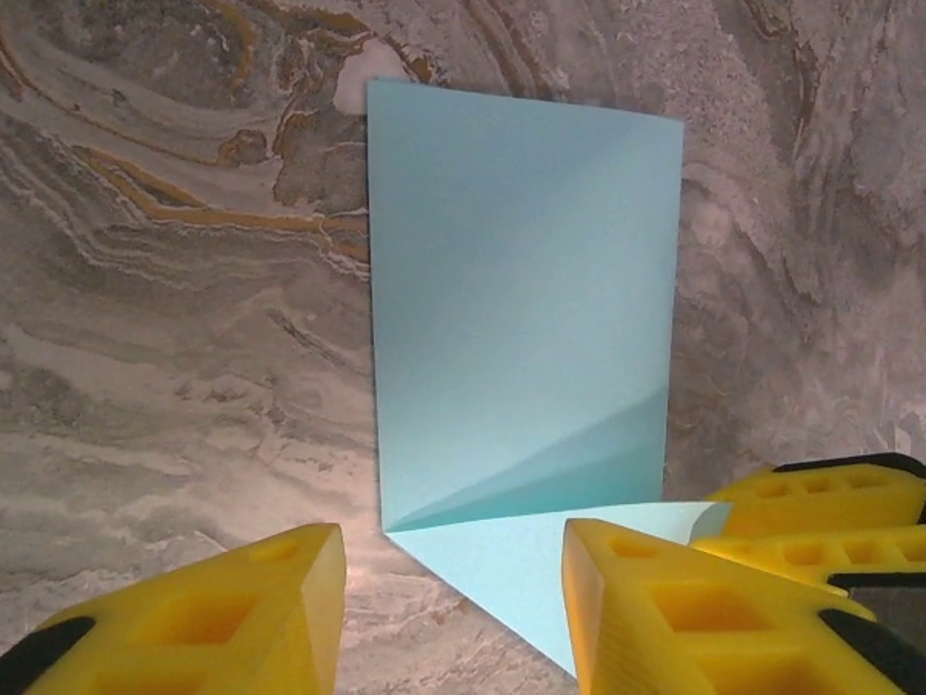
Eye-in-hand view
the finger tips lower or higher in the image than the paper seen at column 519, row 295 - Lower
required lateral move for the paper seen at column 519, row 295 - Right
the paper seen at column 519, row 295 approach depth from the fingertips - 78 millimeters
